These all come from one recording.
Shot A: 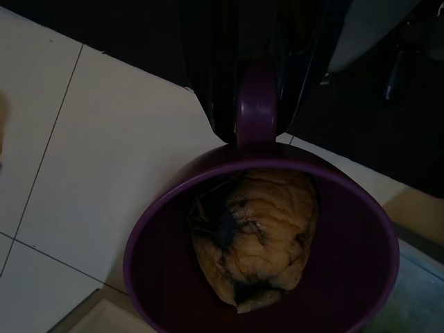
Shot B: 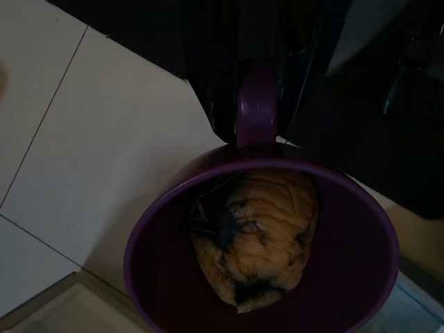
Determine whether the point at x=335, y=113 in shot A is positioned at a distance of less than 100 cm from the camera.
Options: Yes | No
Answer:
Yes
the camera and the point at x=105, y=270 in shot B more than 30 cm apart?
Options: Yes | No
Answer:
Yes
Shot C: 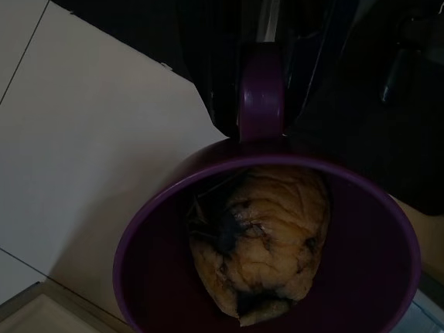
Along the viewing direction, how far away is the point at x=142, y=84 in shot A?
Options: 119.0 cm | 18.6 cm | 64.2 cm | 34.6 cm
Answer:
64.2 cm
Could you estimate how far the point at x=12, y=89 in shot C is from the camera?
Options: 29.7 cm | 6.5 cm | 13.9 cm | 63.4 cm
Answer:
63.4 cm
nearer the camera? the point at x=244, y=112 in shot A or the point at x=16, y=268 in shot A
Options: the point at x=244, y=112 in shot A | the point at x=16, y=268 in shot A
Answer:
the point at x=244, y=112 in shot A
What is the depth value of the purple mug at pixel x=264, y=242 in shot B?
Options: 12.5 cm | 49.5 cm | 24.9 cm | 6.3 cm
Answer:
12.5 cm
